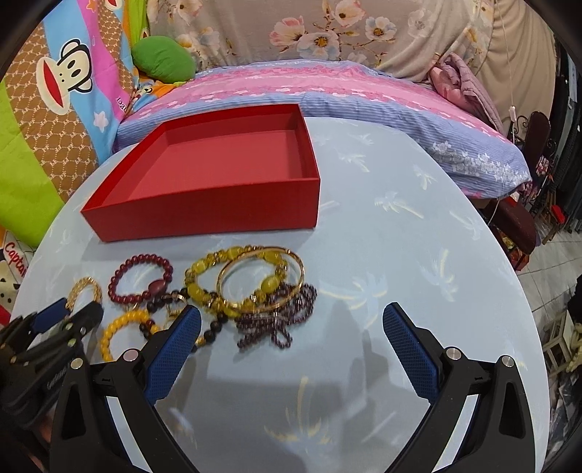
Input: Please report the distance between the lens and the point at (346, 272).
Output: Looks like 16.7 cm.
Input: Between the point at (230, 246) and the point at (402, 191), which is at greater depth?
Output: The point at (402, 191) lies farther out.
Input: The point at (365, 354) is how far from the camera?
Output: 12.6 cm.
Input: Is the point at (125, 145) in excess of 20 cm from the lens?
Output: yes
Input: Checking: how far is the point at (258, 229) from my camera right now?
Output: About 19.1 cm.
